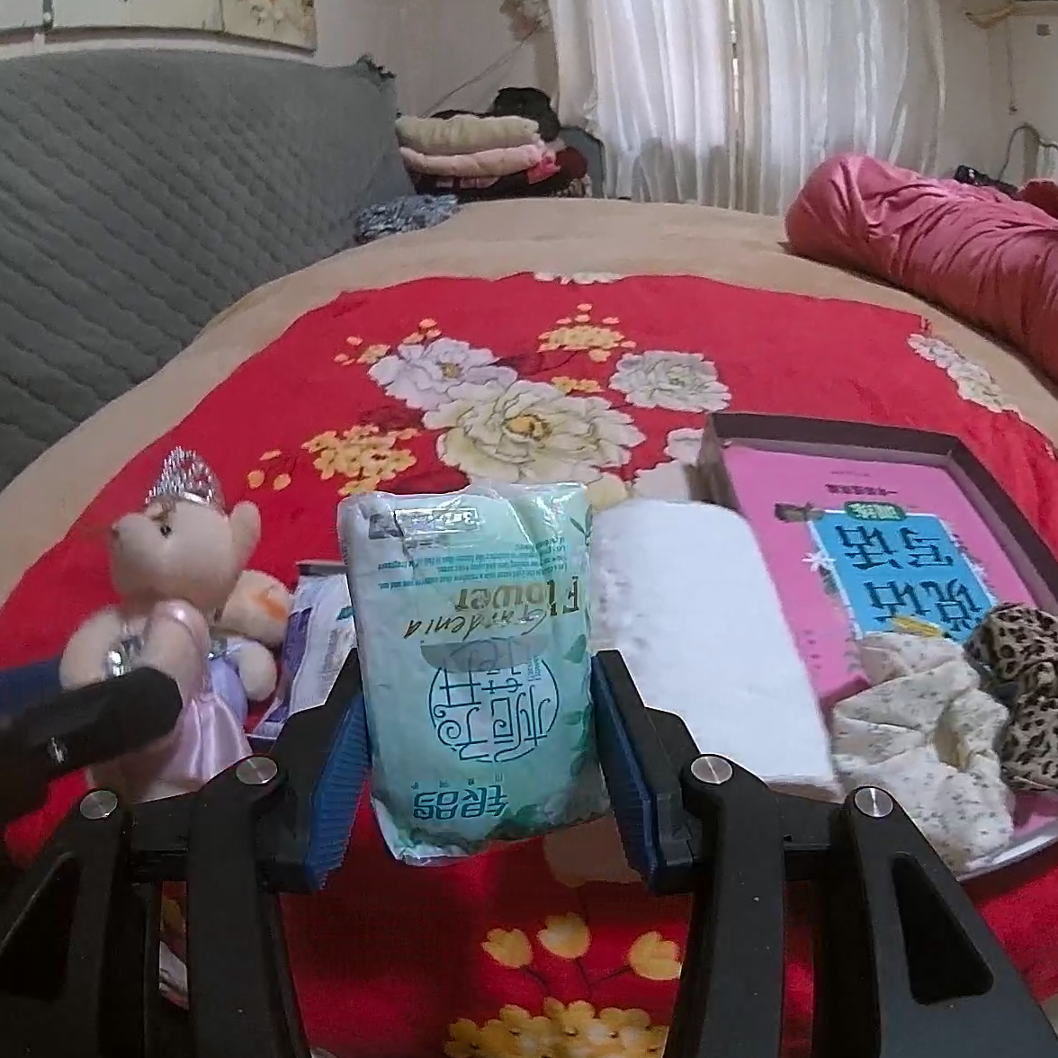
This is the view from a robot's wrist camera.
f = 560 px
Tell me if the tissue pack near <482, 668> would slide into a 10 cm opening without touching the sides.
Yes
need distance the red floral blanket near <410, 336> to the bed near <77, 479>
I get 38.4 cm.
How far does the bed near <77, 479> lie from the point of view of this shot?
Looks like 41.9 cm.
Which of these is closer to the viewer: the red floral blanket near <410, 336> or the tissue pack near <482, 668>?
It's the tissue pack.
